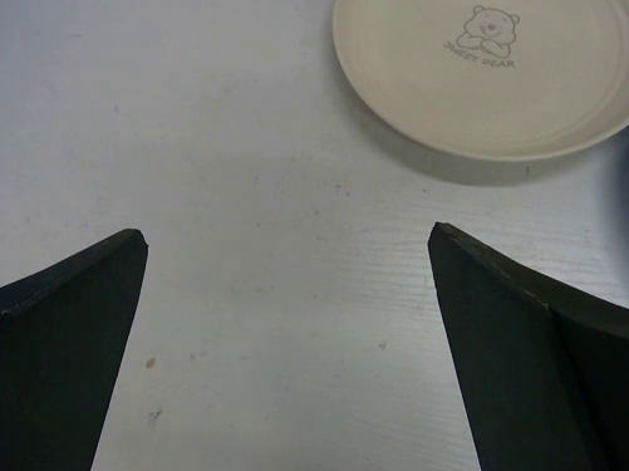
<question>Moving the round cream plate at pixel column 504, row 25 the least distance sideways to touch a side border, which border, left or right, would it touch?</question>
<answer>right</answer>
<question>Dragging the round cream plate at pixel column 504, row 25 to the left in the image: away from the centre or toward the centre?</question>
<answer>toward the centre</answer>
